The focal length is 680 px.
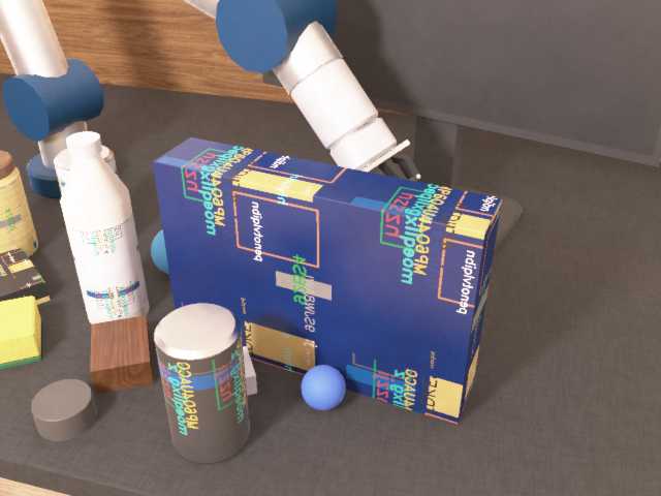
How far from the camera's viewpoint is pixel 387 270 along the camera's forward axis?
21.58 inches

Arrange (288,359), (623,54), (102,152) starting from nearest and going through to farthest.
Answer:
(288,359)
(623,54)
(102,152)

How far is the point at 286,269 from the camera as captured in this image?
0.593 meters

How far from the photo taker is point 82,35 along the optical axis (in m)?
1.314

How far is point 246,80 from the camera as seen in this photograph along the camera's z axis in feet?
4.167

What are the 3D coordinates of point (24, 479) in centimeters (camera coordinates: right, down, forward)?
(-26.0, 19.7, 57.9)

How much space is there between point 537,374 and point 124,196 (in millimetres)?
432

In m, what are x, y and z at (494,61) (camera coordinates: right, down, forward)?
(0.184, -0.209, 0.767)

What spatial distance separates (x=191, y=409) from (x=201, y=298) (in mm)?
152

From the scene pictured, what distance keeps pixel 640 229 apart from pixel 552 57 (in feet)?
0.946

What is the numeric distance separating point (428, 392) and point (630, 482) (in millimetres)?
175

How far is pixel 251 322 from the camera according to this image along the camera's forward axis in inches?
25.43

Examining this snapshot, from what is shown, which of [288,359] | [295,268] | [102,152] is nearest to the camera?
[295,268]

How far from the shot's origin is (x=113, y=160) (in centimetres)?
79.2

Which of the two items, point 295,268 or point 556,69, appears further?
point 556,69

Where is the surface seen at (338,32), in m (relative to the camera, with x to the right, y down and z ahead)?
(0.010, -0.269, 0.854)

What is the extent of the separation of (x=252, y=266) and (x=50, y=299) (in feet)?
0.938

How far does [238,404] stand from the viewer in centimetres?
54.7

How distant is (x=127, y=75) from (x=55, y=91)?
470mm

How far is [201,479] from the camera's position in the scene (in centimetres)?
55.2

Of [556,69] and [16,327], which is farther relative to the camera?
[556,69]

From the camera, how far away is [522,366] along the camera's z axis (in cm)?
66.6

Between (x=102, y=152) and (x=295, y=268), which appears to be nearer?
(x=295, y=268)
